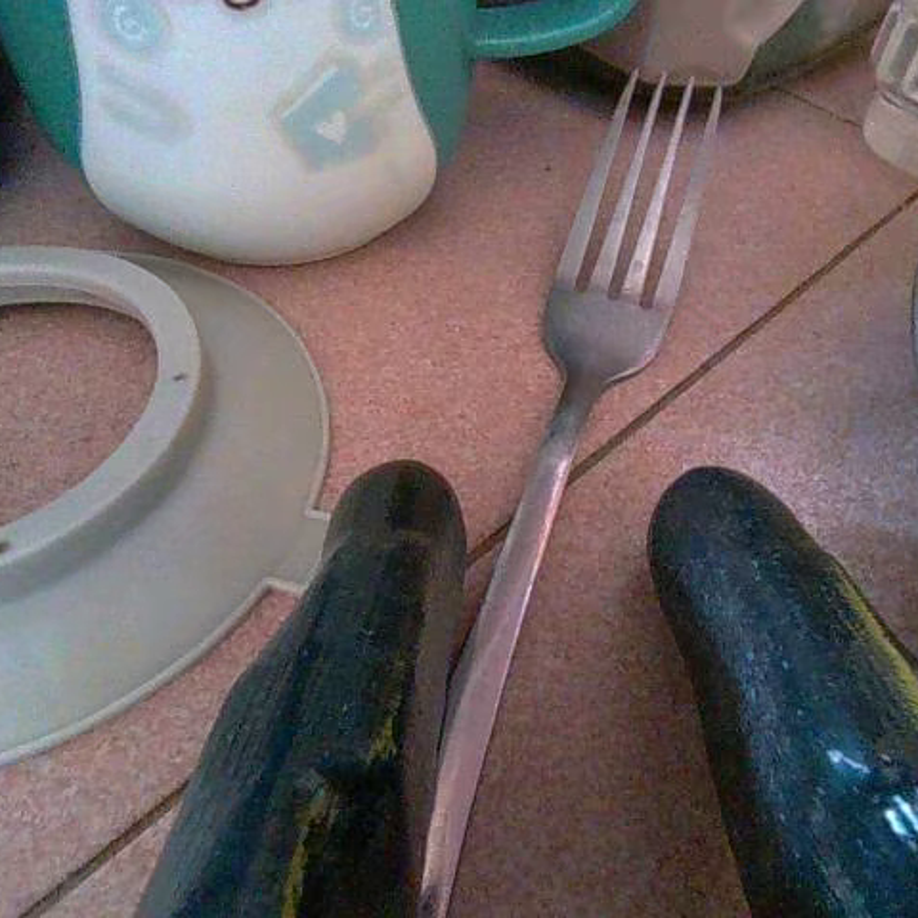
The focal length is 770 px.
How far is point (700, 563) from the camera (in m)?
0.090
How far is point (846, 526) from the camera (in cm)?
11.9
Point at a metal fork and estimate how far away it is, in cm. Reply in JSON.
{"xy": [612, 324], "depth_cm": 14.3}
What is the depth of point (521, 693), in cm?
10.0
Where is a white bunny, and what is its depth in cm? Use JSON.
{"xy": [240, 115], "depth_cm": 10.7}
